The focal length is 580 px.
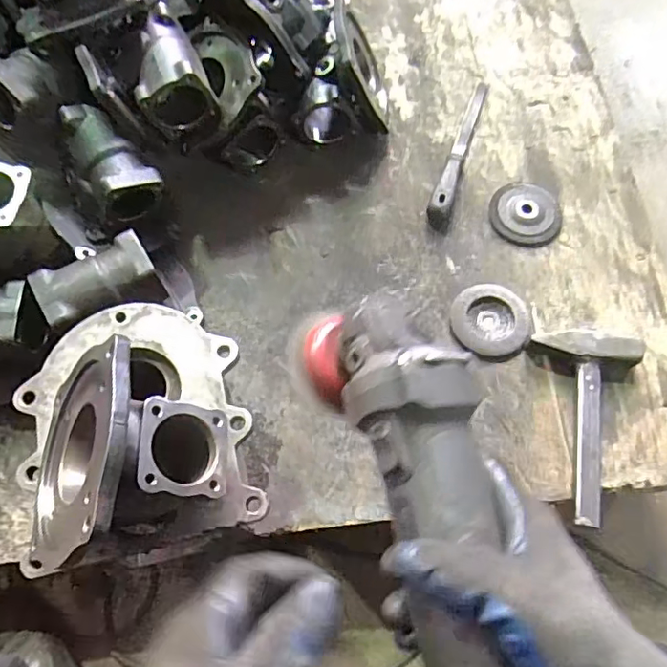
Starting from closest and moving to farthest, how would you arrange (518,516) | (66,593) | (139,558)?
(518,516), (139,558), (66,593)

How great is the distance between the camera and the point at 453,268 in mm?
763

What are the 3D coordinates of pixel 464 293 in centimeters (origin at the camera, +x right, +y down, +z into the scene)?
(17.0, -5.1, 74.3)

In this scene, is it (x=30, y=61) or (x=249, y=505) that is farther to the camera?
(x=30, y=61)

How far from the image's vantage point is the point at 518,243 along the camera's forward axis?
78.5cm

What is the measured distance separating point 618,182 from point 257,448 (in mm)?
632

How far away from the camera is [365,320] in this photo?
35.2 centimetres

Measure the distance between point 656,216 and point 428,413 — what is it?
877 mm

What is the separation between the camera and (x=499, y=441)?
660mm

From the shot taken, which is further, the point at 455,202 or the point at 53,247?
the point at 455,202

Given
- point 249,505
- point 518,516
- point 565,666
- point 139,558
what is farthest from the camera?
point 139,558

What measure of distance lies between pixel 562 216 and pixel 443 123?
0.736 ft

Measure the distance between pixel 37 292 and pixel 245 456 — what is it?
0.936ft

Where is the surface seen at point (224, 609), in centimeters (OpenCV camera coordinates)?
(-5.5, 13.8, 28.9)

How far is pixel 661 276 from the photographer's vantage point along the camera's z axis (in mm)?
768

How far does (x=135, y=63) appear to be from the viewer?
2.261 ft

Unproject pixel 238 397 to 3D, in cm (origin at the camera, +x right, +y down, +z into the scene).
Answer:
(-11.3, 7.6, 68.7)

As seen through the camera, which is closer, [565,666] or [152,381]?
[565,666]

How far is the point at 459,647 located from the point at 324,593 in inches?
2.86

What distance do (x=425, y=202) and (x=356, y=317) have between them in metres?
0.492

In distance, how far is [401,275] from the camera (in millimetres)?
760

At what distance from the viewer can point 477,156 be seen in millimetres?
847

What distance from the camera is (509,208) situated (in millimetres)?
798
